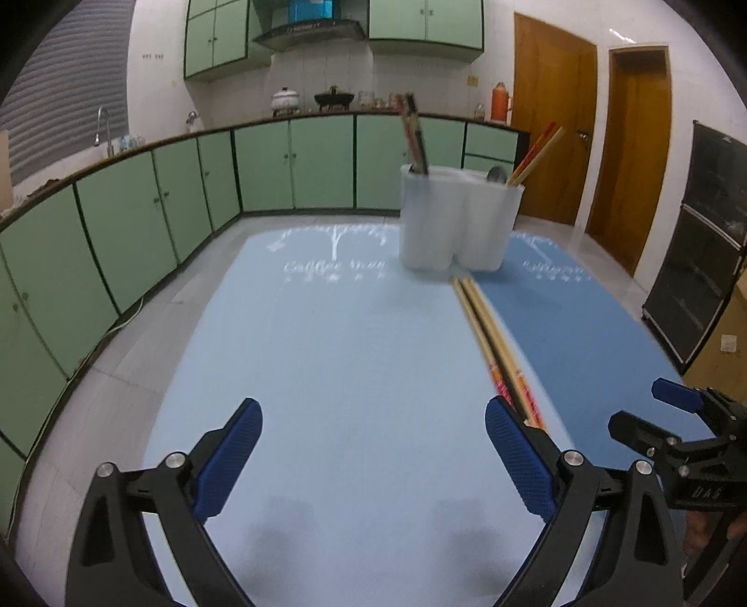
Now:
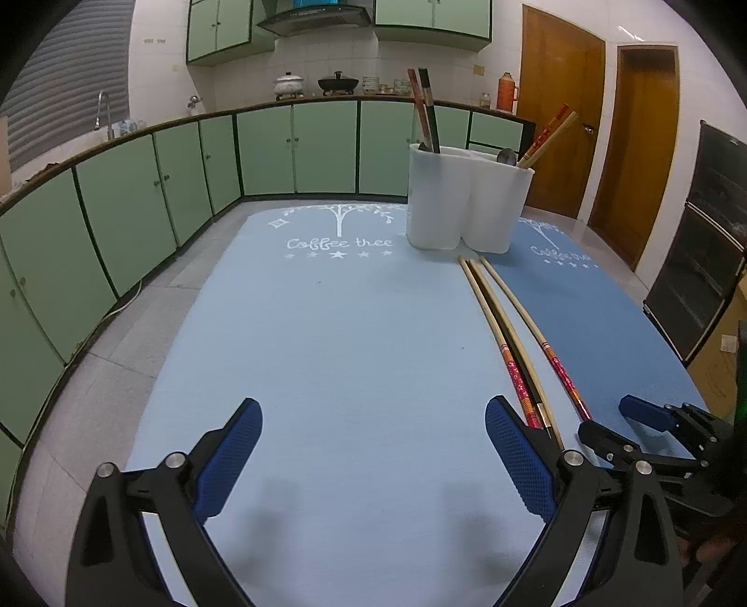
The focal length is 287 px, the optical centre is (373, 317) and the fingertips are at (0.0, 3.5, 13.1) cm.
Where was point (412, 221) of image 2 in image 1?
[404, 242]
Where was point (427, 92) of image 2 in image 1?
[414, 117]
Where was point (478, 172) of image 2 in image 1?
[468, 193]
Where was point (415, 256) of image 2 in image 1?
[408, 277]
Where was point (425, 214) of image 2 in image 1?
[417, 236]
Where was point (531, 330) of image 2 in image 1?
[520, 348]
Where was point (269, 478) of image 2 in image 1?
[271, 493]
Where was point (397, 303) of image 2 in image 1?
[390, 325]
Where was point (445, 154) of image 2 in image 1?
[434, 177]
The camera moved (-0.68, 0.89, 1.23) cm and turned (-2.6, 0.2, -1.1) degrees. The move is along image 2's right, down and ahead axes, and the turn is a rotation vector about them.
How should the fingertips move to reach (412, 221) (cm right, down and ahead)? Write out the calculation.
Match in image 1: (404, 242)
Lens distortion: small
Corrected for the turn = (404, 242) rotated by (2.6, -0.2, 1.1) degrees = (405, 229)
Shift in y = 229 - 221 = 8 px, too small to triangulate
Depth by eye ≈ 33.4 cm
Right of the camera ≈ 4.7 cm
Down from the camera ≈ -11.7 cm
Offset = (right, down, depth) - fingertips = (4.7, -11.7, 33.4) - (0.0, 3.5, 13.1) = (4.7, -15.2, 20.3) cm
If I closed now, would that point be between the fingertips? no
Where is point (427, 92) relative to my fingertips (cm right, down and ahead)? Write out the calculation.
Match in image 1: (414, 117)
Lens distortion: too large to triangulate
Depth by eye ≈ 19.4 cm
Right of the camera ≈ 4.8 cm
Down from the camera ≈ -20.1 cm
Offset = (right, down, depth) - fingertips = (4.8, -20.1, 19.4) - (0.0, 3.5, 13.1) = (4.8, -23.6, 6.3) cm
If I closed now, would that point be between the fingertips? no
